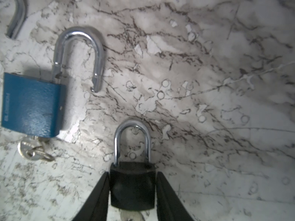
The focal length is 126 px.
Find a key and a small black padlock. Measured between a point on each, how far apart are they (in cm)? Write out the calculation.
Key: at (131, 216), depth ≈ 9.8 cm
Small black padlock: at (132, 187), depth ≈ 8.3 cm
Gap across the image ≈ 3.0 cm
Depth gap = 9.8 - 8.3 = 1.5 cm
Straight-line distance = sqrt(gap across the image^2 + depth gap^2) = sqrt(3.0^2 + 1.5^2) = 3.4 cm
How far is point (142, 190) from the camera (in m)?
0.084
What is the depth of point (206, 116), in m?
0.088
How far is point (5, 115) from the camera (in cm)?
8.3
